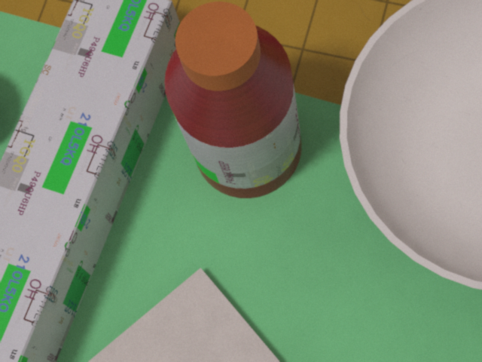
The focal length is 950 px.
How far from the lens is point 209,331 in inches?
16.29

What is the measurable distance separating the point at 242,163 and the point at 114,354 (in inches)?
4.03

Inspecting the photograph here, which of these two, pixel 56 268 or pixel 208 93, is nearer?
pixel 208 93

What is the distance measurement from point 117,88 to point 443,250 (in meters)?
0.158

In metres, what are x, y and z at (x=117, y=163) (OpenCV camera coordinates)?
(-0.055, -0.008, 0.422)

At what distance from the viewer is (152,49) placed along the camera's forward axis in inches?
16.65

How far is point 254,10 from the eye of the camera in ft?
1.548

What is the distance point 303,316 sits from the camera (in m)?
0.417

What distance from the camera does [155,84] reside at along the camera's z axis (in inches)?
17.36

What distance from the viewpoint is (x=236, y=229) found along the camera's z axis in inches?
17.08

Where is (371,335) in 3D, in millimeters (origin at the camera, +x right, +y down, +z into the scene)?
(57, 67, 411)

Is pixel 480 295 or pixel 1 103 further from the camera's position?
pixel 1 103

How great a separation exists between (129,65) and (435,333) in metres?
0.178

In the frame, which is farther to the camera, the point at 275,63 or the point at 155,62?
the point at 155,62

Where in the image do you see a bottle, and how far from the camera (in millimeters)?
[234, 101], 355 millimeters

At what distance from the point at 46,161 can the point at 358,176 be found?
0.441 ft

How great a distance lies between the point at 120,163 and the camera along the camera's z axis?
426mm

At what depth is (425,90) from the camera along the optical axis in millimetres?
437
